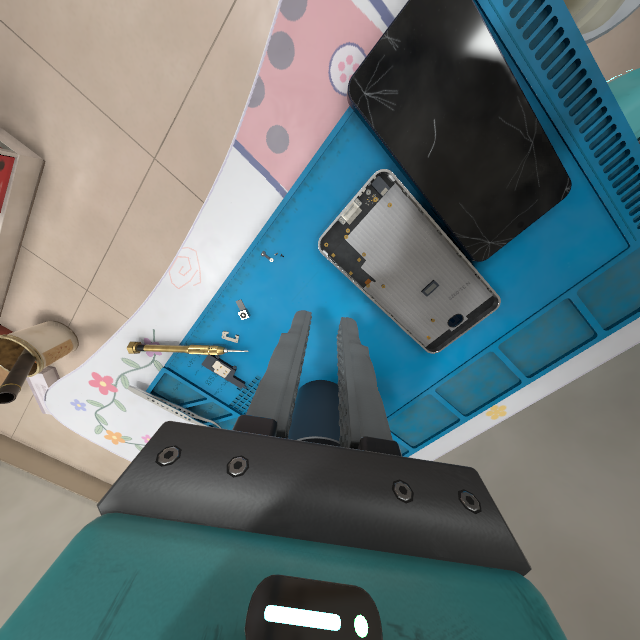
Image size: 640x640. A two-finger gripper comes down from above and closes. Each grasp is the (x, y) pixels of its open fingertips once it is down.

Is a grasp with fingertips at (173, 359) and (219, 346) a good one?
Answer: No

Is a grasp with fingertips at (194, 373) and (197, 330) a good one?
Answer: Yes

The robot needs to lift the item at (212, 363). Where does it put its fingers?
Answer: [[191, 369], [201, 331]]

